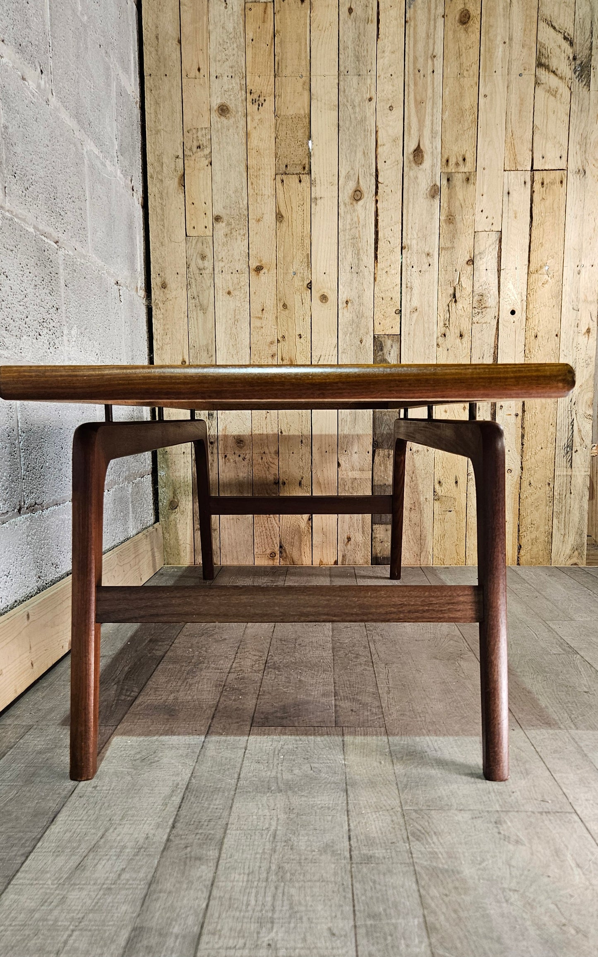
the tapered wooden leg near (494, 603) camera depth: 78.5 cm
straight-line distance the brown table frame near (281, 599) to the concrete block near (114, 223): 92.3 cm
the vertical wooden plank near (456, 354)–the wooden stretcher rail near (291, 602) distance: 98.8 cm
camera range to the vertical wooden plank near (456, 354): 161.6 cm
